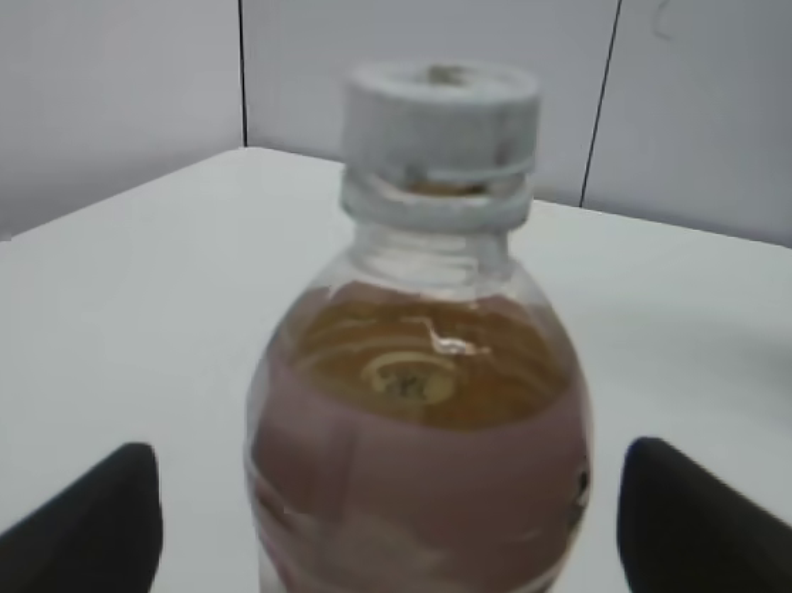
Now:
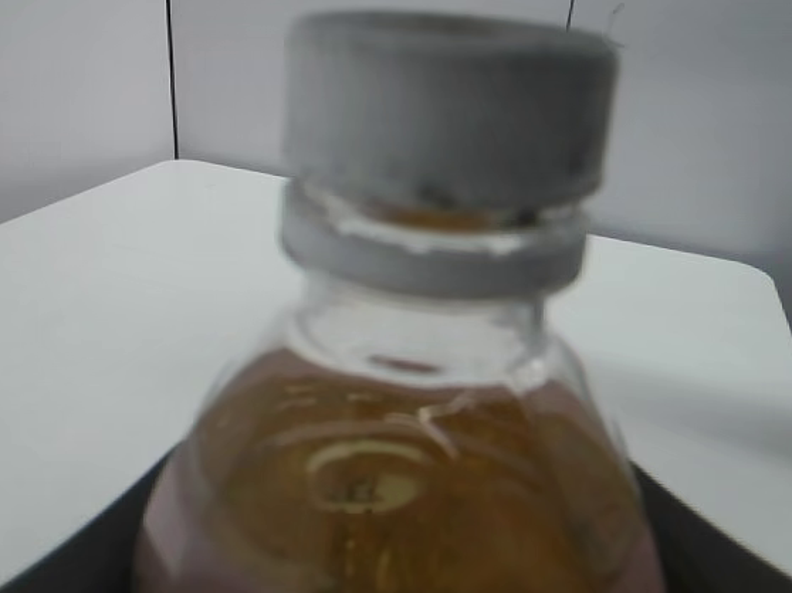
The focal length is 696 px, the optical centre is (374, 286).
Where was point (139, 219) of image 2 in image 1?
[216, 200]
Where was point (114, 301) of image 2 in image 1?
[197, 271]
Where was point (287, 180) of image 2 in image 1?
[344, 166]
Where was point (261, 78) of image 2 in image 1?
[326, 70]
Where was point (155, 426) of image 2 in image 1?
[236, 376]
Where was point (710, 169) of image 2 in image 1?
[755, 156]
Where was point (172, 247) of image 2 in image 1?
[245, 226]
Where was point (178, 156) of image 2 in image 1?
[247, 143]
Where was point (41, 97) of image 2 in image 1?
[130, 89]
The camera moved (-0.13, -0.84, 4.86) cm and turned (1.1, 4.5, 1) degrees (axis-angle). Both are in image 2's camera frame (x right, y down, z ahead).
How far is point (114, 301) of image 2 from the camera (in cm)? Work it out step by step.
In image 1: (197, 271)
Lens distortion: small
With the camera's turn undone = (197, 271) rotated by (-1.1, -4.5, -1) degrees = (137, 288)
Disparity in x = 137 - 114 = 23 px
Pixels from centre = 137 - 374 = -237 px
Depth = (focal length × move right - pixels from centre × move ahead) / disparity = (696 × (-0.13) - (-237) × 4.86) / 23 = (-90.48 - (-1151.82)) / 23 = 1061.34 / 23 = 46.1 cm
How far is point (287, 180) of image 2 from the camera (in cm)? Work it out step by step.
In image 1: (344, 166)
Lens distortion: small
With the camera's turn undone = (344, 166) rotated by (-1.1, -4.5, -1) degrees = (287, 180)
Disparity in x = 287 - 287 = 0 px, too small to triangulate
Depth ≈ 70.1 cm
